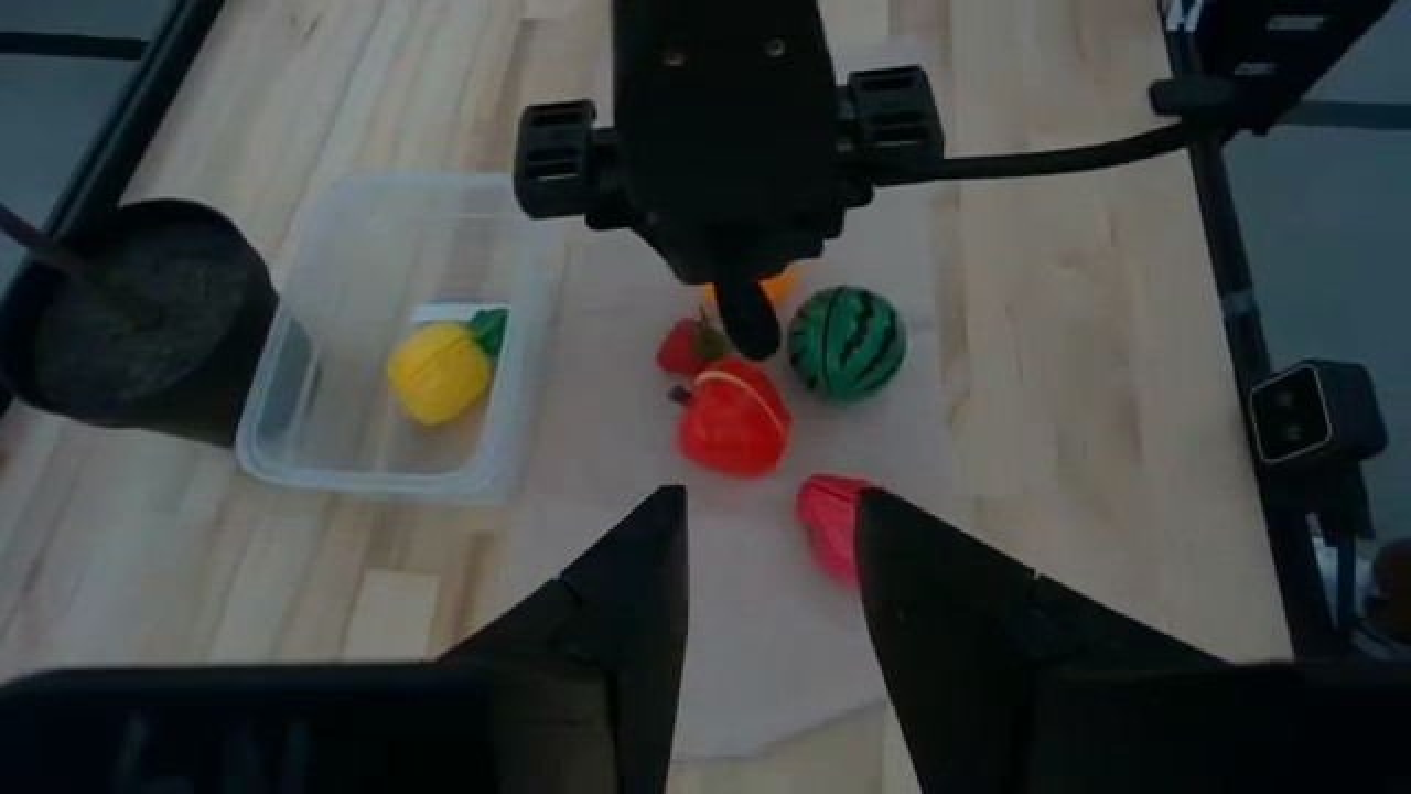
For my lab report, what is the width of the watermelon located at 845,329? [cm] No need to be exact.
6 centimetres, roughly.
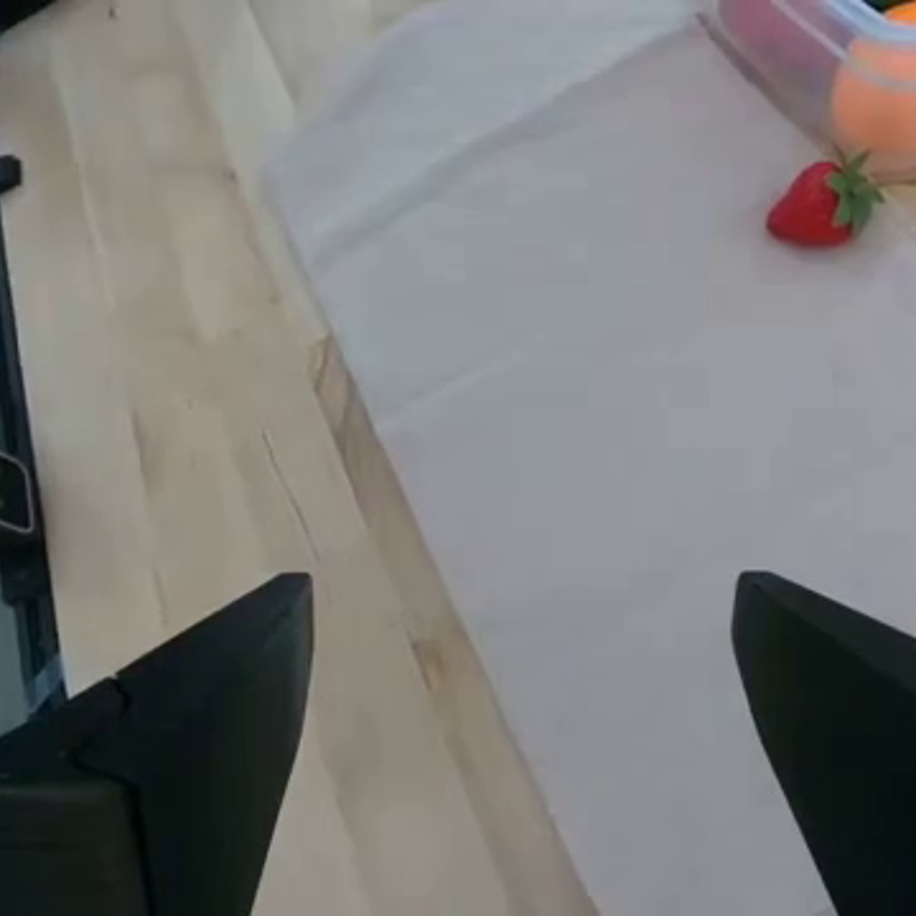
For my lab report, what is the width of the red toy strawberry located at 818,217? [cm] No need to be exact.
4 centimetres, roughly.
